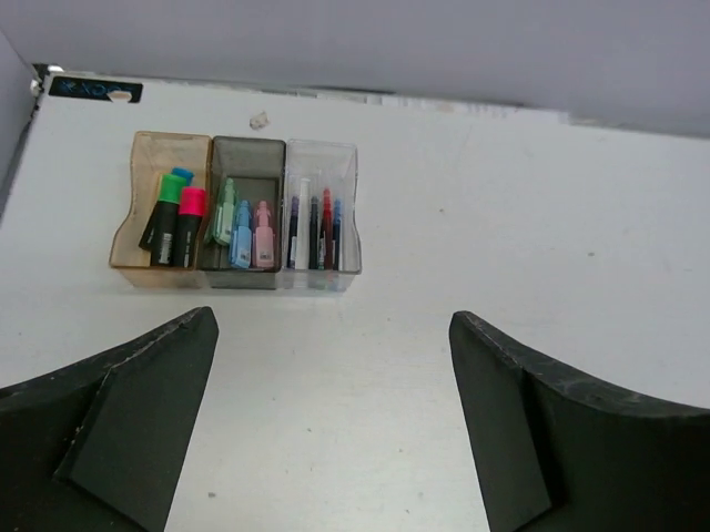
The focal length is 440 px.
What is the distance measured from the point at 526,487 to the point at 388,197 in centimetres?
48.6

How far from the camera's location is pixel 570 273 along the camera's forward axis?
21.57 inches

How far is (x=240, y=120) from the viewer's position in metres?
0.566

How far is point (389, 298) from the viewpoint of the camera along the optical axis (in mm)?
501

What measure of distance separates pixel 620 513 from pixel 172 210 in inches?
18.74

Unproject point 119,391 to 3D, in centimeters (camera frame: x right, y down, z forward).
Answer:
(-4.7, 2.5, 8.9)

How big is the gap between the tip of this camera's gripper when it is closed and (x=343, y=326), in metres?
0.335

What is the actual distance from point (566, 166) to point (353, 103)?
314 mm

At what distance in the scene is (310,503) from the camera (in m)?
0.412

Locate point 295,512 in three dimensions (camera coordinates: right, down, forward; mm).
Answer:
(-48, 229, 407)

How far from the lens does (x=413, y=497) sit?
1.399 feet

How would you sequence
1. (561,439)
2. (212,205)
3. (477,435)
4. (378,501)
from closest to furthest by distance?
1. (561,439)
2. (477,435)
3. (378,501)
4. (212,205)

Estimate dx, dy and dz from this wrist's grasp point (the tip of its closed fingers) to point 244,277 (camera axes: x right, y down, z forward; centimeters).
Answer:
(-9.8, -0.9, 29.1)

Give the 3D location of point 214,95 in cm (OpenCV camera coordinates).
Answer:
(-17.5, -23.2, 57.5)

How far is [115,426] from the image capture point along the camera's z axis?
0.288 feet

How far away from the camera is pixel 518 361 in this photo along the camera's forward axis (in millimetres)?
95

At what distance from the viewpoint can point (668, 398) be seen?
0.503m

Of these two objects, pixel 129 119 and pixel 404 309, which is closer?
pixel 404 309

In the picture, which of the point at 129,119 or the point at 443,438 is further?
the point at 129,119

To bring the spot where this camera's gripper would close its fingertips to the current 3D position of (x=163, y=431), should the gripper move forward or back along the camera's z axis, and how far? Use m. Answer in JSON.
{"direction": "back", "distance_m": 0.040}

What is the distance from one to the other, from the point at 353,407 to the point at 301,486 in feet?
0.294

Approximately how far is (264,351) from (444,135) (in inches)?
14.98

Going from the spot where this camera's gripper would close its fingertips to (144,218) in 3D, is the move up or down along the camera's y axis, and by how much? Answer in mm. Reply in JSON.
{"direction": "up", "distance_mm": 73}

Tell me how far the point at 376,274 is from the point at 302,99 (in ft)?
0.885

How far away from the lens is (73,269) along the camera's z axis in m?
0.463

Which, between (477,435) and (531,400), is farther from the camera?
(477,435)

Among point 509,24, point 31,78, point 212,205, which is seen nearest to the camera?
point 212,205
